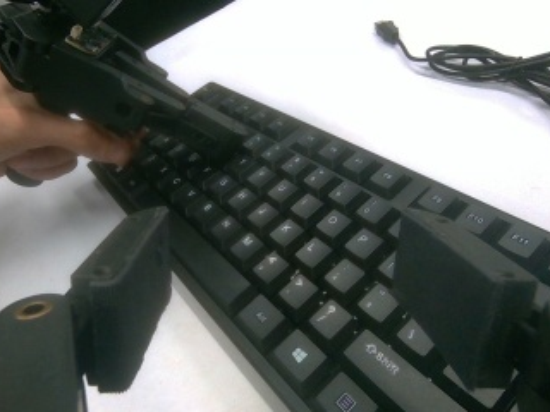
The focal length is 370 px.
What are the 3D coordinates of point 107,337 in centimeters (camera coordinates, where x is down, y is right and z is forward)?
(2.4, -3.1, 6.6)

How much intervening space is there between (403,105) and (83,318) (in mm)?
266

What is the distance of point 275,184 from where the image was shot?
0.220 m

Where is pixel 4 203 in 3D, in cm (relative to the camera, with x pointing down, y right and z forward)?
(-0.2, -22.6, 29.4)

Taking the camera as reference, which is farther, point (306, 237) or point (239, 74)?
point (239, 74)

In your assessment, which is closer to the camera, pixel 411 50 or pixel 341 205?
pixel 341 205

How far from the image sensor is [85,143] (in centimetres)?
21.6

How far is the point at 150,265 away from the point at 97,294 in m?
0.018

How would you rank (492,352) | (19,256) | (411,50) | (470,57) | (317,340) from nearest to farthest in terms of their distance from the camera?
(492,352)
(317,340)
(19,256)
(470,57)
(411,50)

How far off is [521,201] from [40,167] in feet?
0.936

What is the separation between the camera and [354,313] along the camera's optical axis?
0.159 metres

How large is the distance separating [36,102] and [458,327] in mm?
228

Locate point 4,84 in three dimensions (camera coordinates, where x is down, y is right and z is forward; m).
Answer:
(-0.069, -0.154, 0.201)

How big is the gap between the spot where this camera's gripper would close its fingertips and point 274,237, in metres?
0.078

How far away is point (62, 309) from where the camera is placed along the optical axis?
0.062 metres

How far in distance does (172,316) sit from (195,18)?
18.75 inches

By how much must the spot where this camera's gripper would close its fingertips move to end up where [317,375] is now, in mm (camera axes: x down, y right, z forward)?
(58, 15, 30)

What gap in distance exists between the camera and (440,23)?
35.2 centimetres

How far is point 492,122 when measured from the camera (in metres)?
0.248

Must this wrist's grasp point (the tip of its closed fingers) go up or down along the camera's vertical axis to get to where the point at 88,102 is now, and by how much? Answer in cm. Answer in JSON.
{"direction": "up", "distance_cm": 6.2}

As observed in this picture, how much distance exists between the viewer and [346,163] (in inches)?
8.42

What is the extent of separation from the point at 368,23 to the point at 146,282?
383 millimetres

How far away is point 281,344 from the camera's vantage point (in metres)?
0.156

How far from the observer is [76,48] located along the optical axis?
7.22 inches

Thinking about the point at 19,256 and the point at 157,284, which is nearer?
the point at 157,284

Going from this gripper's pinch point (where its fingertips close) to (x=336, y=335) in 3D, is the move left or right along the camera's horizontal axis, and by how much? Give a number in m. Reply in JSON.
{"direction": "right", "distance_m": 0.023}

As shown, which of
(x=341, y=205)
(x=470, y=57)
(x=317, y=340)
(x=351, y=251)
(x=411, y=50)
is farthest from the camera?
(x=411, y=50)
